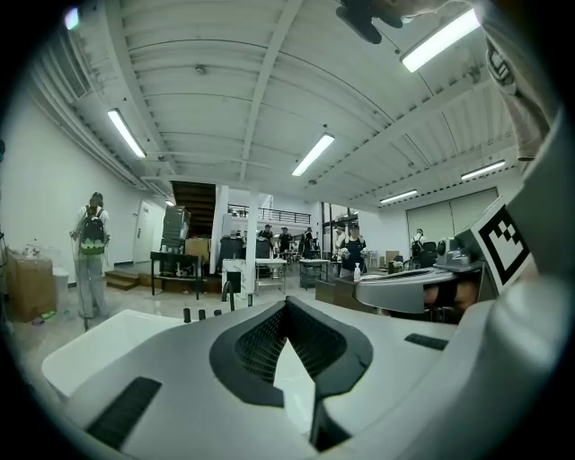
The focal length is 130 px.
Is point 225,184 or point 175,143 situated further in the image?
point 225,184

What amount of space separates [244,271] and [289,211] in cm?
348.6

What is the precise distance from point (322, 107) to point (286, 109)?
470mm

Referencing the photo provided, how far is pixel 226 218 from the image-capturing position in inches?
174.01

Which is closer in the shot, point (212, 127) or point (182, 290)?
point (212, 127)

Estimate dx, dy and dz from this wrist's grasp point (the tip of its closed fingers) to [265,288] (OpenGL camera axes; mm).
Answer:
(-570, -1490, -3104)

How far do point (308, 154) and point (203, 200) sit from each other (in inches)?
127.21

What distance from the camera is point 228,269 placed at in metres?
2.342

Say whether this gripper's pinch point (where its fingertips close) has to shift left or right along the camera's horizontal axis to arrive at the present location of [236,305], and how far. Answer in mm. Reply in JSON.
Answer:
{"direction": "left", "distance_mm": 917}

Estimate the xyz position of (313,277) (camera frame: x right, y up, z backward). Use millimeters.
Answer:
(682, -1352, -3531)

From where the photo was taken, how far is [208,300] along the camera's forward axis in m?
2.160

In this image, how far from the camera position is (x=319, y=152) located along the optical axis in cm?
189.4

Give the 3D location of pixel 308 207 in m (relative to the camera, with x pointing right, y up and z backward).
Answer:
(0.892, 0.842, -5.789)

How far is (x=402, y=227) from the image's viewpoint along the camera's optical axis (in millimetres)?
4182

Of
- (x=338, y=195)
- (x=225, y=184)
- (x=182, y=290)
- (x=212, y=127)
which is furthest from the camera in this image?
(x=338, y=195)

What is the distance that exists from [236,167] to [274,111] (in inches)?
66.10

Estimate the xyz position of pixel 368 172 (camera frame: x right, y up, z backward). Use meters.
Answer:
(1.893, 1.300, -2.786)

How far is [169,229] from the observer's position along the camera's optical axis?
2.560m

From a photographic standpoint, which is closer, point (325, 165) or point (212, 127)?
point (212, 127)

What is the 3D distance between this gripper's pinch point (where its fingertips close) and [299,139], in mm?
2452

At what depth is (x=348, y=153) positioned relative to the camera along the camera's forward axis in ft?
7.439

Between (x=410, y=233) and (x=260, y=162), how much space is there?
215.47 inches

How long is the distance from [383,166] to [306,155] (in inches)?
73.58

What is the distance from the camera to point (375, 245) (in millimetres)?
5234

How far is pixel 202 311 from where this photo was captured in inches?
25.39

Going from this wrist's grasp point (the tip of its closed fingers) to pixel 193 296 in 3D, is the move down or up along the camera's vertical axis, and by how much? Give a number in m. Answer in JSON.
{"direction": "down", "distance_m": 1.307}

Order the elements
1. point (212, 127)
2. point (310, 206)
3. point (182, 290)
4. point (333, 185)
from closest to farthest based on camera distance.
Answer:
point (212, 127)
point (182, 290)
point (333, 185)
point (310, 206)
